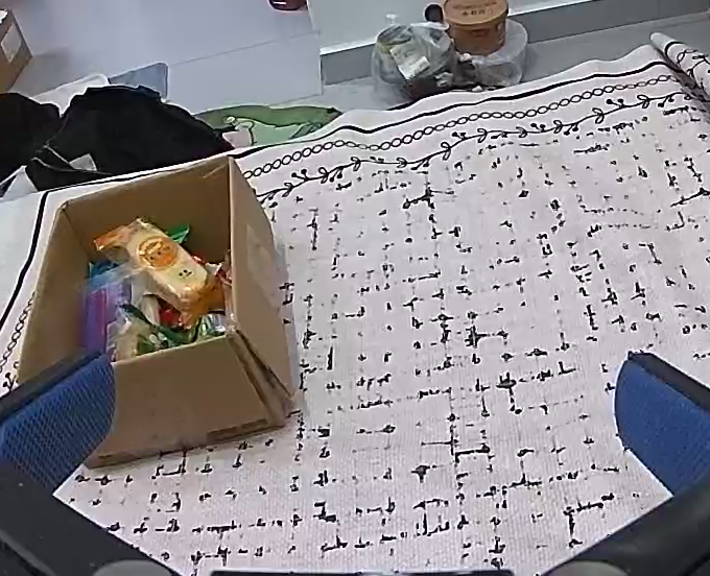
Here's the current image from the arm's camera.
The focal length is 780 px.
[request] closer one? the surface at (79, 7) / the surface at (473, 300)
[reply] the surface at (473, 300)
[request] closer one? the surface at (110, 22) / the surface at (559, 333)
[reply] the surface at (559, 333)
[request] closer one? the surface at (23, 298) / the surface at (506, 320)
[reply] the surface at (506, 320)
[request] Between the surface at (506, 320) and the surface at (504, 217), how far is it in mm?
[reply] approx. 99 millimeters
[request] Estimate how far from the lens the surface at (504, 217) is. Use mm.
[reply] approx. 581 millimeters
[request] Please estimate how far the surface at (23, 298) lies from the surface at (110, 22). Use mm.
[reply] approx. 1782 millimeters
